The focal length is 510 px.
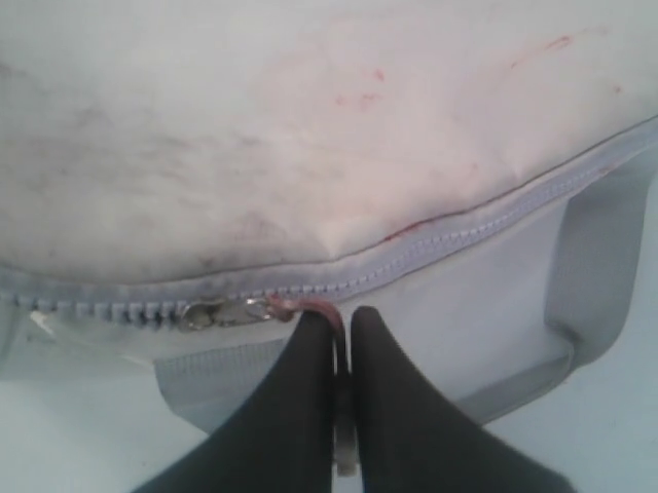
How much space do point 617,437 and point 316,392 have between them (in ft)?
0.877

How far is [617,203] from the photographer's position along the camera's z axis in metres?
0.280

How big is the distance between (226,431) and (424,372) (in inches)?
8.40

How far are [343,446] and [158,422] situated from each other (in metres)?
0.179

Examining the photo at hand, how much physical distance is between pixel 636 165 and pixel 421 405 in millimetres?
264

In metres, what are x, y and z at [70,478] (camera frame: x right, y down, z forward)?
(-0.127, 0.125, 0.253)

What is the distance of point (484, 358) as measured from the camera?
0.272 m

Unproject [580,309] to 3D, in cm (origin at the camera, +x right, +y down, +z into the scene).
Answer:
(13.7, 4.6, 27.8)

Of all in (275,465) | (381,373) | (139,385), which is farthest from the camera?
(139,385)

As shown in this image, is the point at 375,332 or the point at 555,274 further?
the point at 555,274

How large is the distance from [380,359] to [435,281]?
7.34 inches

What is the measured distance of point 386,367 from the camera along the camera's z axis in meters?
0.088

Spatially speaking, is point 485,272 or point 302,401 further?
point 485,272

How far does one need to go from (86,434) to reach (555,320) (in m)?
0.249

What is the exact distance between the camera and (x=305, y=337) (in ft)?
0.331

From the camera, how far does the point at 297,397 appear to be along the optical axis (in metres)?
0.080

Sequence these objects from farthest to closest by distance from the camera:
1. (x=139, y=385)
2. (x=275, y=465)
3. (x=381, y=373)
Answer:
(x=139, y=385) > (x=381, y=373) > (x=275, y=465)

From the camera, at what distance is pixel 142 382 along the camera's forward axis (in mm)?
252

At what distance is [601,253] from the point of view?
0.920ft

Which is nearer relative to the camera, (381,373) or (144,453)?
(381,373)

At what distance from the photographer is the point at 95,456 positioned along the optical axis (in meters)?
0.254

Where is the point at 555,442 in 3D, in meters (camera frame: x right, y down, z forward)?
(0.122, 0.117, 0.275)

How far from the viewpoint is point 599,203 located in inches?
11.02
